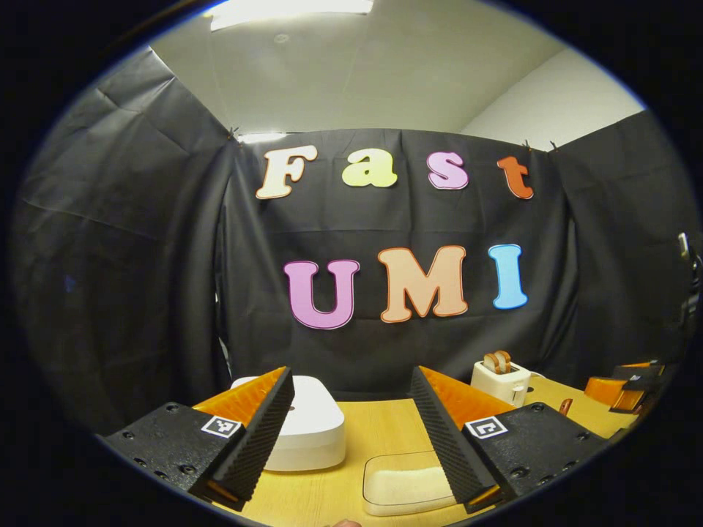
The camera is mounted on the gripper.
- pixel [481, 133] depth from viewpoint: 1883 mm
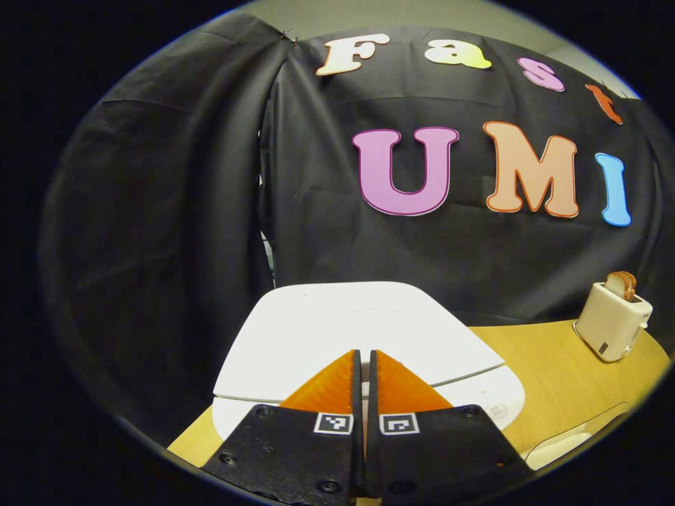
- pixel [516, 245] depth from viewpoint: 491 mm
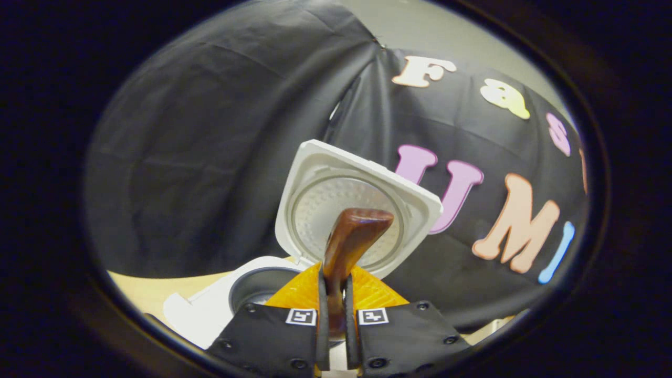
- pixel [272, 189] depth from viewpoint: 581 mm
